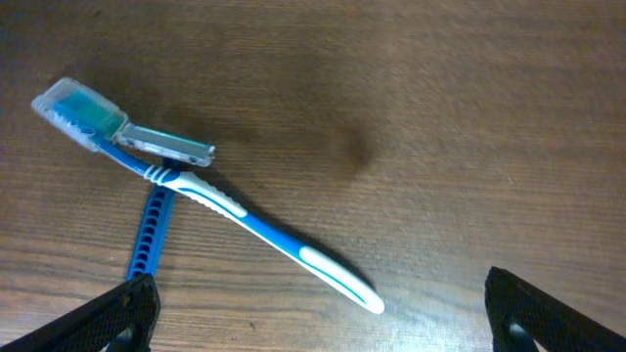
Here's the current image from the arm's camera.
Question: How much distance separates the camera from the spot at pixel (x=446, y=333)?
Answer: I'd say 16.0 centimeters.

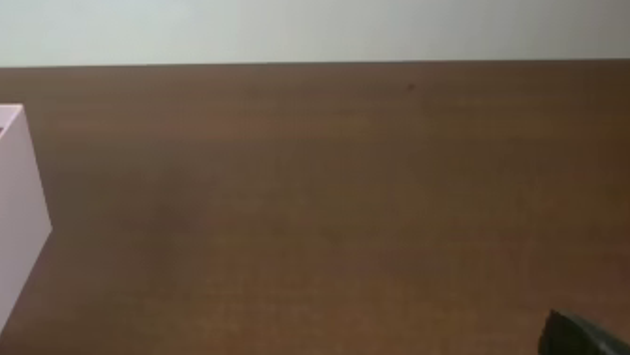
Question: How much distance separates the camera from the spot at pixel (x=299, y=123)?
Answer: I'd say 51.6 centimeters.

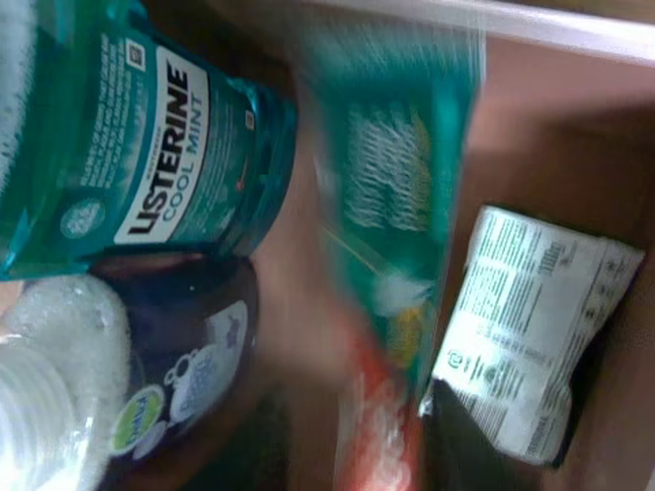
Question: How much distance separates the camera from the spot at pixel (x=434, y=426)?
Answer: I'd say 7.8 centimeters.

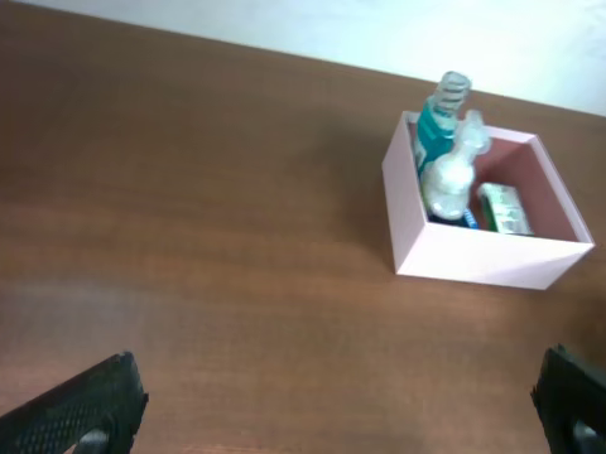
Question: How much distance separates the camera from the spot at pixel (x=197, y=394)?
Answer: I'd say 34.8 centimeters.

